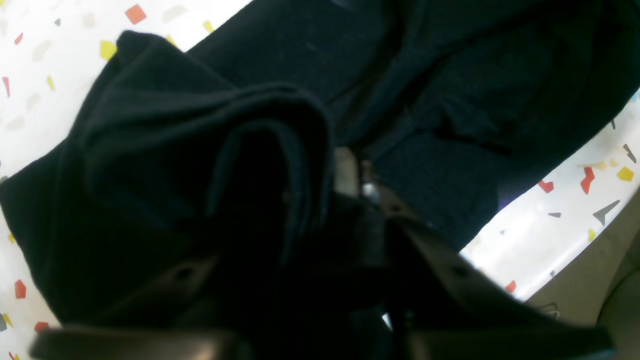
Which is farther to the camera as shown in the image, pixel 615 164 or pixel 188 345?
pixel 615 164

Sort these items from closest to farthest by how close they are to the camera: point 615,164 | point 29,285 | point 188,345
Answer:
1. point 188,345
2. point 29,285
3. point 615,164

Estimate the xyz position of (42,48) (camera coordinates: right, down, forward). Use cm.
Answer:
(-15.2, -7.2, 14.2)

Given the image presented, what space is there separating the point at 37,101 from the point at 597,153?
0.35 m

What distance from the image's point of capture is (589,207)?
185 millimetres

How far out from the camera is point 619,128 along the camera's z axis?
18.6cm

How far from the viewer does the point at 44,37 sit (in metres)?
0.14

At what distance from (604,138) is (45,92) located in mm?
348

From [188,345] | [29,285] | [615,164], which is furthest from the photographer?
[615,164]

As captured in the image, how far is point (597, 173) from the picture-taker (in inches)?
7.30

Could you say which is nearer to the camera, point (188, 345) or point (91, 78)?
point (188, 345)

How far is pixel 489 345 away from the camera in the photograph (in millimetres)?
38

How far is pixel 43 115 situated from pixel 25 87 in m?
0.02

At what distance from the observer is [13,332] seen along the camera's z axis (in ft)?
0.47

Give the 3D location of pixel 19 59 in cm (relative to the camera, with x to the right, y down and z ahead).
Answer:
(-16.3, -6.6, 14.0)

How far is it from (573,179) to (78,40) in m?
0.32

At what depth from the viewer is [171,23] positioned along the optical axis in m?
0.15

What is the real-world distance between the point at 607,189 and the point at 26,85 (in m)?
0.36

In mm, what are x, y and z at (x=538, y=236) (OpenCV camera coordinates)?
(146, 37, 184)

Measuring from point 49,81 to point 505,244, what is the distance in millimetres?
290

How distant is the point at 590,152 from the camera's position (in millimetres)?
185

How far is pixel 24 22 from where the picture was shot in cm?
14.1
